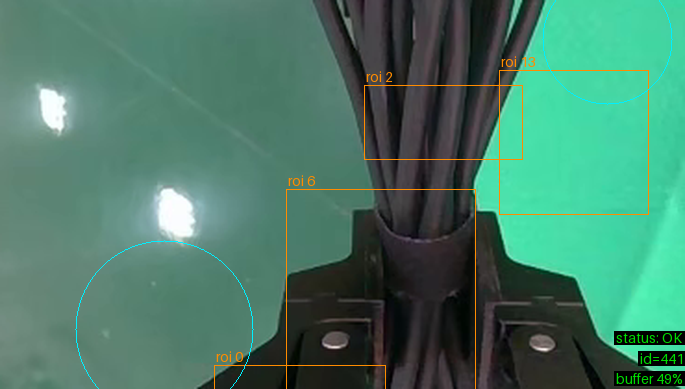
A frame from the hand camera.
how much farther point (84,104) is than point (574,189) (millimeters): 293
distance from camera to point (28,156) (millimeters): 756
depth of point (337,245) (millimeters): 477
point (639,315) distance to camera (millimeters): 351
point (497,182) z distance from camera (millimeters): 390
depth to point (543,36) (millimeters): 358
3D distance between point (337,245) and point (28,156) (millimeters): 404
